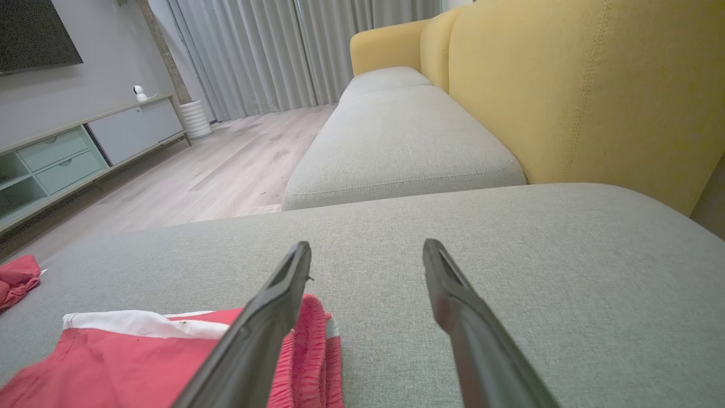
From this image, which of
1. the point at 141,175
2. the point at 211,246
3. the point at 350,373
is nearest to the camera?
the point at 350,373

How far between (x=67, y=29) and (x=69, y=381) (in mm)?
3153

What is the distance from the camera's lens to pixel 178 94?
2.88 metres

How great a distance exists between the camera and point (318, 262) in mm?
328

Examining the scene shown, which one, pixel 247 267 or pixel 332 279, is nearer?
pixel 332 279

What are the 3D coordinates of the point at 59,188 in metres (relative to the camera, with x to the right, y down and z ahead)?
(-1.877, -0.235, 1.642)

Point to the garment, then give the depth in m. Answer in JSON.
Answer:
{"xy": [141, 351], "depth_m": 0.238}

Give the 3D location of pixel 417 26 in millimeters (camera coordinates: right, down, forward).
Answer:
(461, -1699, 2324)

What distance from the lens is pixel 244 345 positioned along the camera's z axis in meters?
0.07

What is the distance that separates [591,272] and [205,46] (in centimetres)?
431.8

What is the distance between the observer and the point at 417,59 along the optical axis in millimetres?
2418

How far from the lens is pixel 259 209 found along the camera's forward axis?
135.0 centimetres

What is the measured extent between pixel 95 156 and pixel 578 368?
8.784ft

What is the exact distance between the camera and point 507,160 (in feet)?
1.96

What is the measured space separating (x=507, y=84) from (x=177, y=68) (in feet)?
12.29

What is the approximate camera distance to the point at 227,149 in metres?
2.44

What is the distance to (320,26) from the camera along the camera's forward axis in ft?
10.23

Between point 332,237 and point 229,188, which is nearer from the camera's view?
point 332,237
